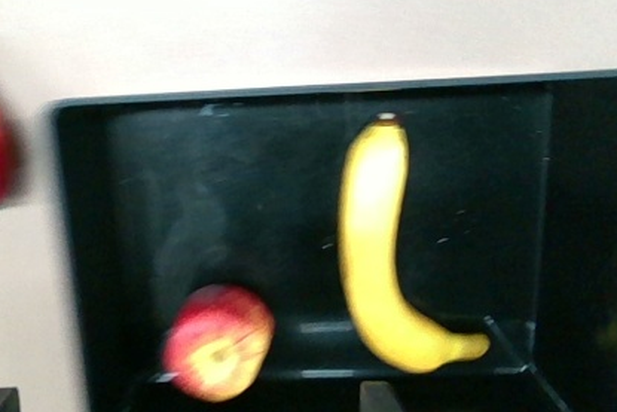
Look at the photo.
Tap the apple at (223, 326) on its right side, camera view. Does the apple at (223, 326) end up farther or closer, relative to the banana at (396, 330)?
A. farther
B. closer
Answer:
A
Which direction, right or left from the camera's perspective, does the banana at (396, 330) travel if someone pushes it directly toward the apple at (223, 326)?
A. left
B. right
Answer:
A
